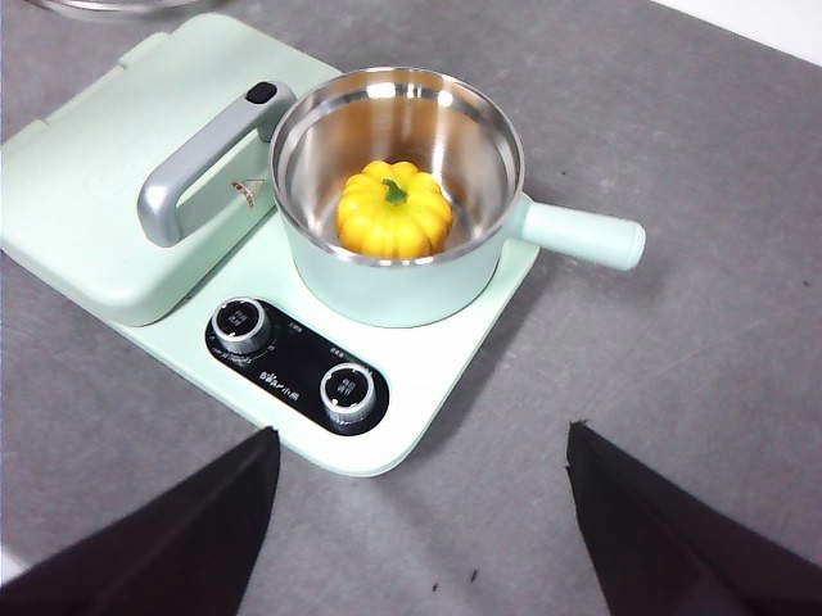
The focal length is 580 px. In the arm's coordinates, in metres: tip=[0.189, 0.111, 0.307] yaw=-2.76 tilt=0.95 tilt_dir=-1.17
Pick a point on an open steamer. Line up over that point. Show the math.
Open steamer: pixel (398, 193)
Where the gripper would land: (424, 605)
Offset right in the image ≈ -0.019 m
Offset up in the image ≈ 0.225 m
Image right, in the arm's axes = (cos(yaw), sin(yaw)) = (cos(-2.76), sin(-2.76)) = (-0.928, -0.372)
Image up, in the arm's axes = (-sin(yaw), cos(yaw)) = (0.372, -0.928)
Move = offset right · image right + offset up · image up = -0.019 · (-0.928, -0.372) + 0.225 · (0.372, -0.928) = (0.101, -0.202) m
Goal = tip + move = (0.189, 0.111) + (0.101, -0.202) = (0.290, -0.091) m
Length of the move = √(0.101² + (-0.202)²) = 0.226 m
Lined up before the move (within 0.02 m)? 0.226 ≥ 0.02, so no
